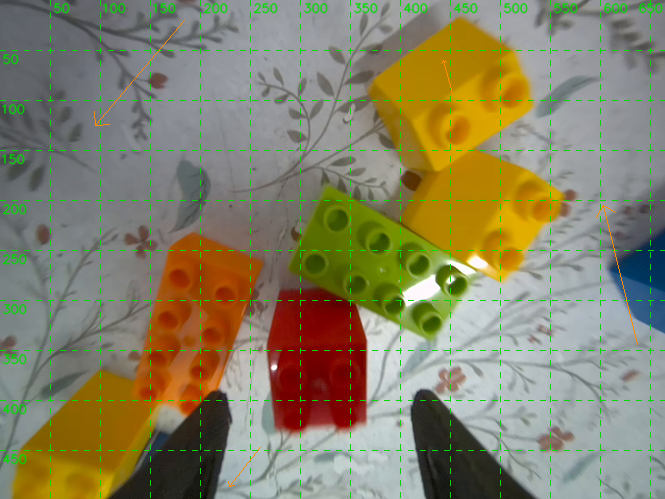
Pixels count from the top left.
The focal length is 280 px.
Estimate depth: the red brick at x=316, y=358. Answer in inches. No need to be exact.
The red brick at x=316, y=358 sits about 3 in away.

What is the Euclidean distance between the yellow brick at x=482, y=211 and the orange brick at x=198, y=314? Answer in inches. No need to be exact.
About 4 in.

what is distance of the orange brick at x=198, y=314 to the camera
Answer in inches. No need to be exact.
It's 4 in away.

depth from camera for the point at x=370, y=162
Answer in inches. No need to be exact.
I'd estimate 4 in.

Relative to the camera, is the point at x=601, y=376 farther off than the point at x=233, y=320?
Yes.

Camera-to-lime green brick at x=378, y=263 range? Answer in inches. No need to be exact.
Roughly 4 in.

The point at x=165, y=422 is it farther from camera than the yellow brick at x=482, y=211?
Yes.

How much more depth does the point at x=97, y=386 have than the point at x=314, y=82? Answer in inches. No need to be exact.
Roughly 1 in.

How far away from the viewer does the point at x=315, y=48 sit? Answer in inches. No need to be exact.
Roughly 4 in from the viewpoint.

